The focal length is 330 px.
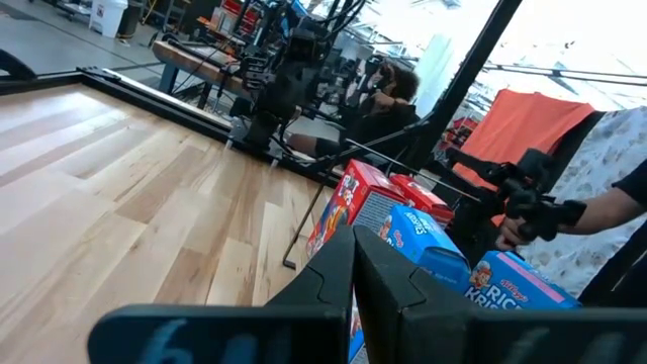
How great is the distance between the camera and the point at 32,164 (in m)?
0.373

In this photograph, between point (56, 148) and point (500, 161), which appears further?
point (500, 161)

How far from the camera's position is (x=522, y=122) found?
10.031 ft

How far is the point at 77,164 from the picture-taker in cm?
41.1

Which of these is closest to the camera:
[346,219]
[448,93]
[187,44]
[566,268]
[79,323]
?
[79,323]

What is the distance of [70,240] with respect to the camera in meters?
0.305

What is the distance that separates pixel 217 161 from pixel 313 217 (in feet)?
0.703

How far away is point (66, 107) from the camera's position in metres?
0.531

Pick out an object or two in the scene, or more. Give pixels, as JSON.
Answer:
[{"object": "person", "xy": [389, 85]}]

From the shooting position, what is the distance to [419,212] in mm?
273

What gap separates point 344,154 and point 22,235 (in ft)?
1.937

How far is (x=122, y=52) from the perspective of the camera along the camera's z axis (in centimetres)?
449.3

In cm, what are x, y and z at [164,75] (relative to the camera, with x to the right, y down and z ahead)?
(-81.6, -55.4, 164.7)

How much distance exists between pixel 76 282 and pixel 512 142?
3.462 m

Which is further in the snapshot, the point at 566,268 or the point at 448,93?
the point at 566,268

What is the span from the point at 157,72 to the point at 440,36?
13.034 ft

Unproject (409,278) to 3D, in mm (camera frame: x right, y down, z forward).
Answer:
(18, 20, 70)

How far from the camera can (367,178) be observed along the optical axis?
0.324 metres
